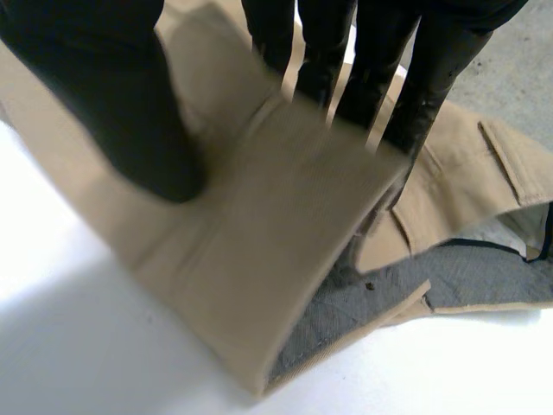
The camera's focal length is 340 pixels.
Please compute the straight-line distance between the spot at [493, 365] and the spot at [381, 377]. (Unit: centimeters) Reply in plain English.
As the crow flies, the spot at [493, 365] to the spot at [381, 377] is 15.2 cm.
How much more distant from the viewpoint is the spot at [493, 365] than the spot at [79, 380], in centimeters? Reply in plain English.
The depth of the spot at [493, 365] minus the depth of the spot at [79, 380] comes out to 13.2 cm.
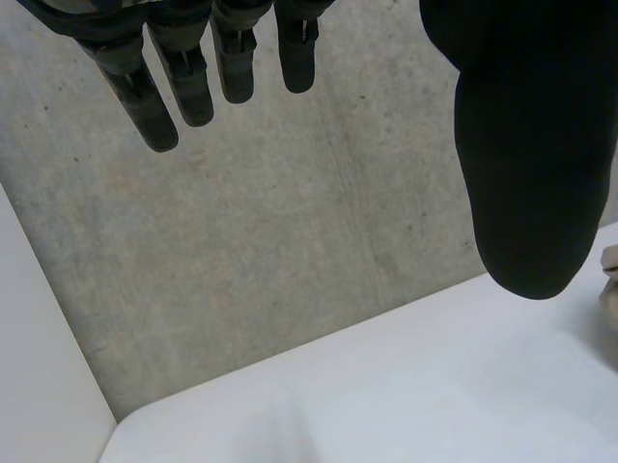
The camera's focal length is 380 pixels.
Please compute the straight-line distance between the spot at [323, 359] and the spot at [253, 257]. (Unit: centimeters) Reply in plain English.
As the crow flies, the spot at [323, 359] to the spot at [253, 257] is 23.2 cm.
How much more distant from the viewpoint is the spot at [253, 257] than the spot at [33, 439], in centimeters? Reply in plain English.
The depth of the spot at [253, 257] minus the depth of the spot at [33, 439] comes out to 21.9 cm.
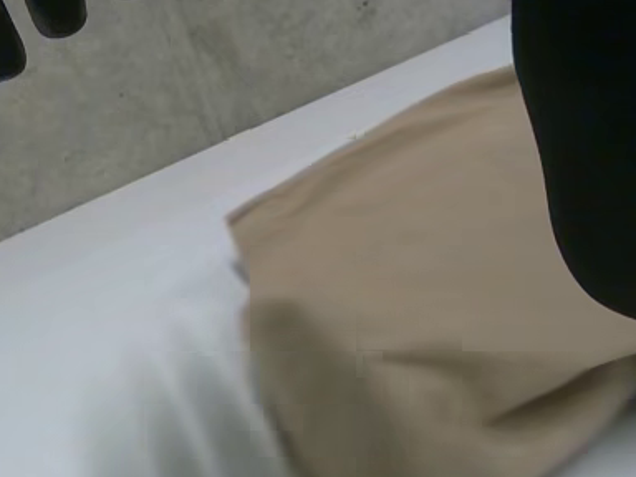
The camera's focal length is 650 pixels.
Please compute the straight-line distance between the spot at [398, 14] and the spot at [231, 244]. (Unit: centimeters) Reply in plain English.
As the crow flies, the spot at [398, 14] to the spot at [231, 244] is 39.0 cm.
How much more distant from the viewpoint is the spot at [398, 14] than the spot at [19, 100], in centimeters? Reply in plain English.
The depth of the spot at [398, 14] minus the depth of the spot at [19, 100] comes out to 14.4 cm.
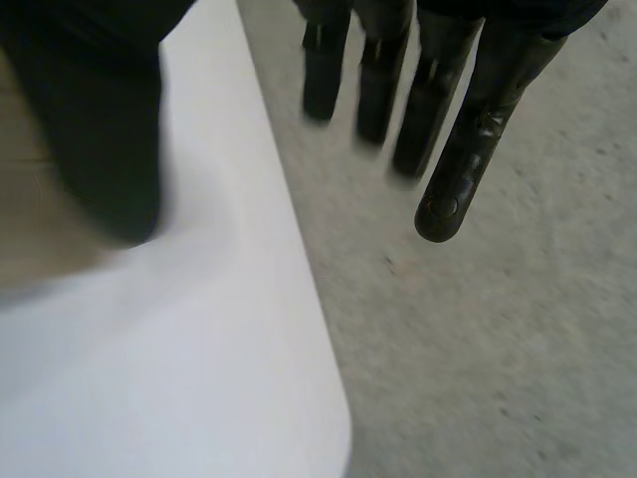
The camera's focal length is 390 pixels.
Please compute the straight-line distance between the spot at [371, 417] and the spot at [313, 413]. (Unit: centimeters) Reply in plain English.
As the crow flies, the spot at [371, 417] to the spot at [313, 413] is 10.7 cm.
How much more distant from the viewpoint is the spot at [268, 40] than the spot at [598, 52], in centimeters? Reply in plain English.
The depth of the spot at [268, 40] minus the depth of the spot at [598, 52] comes out to 9.3 cm.
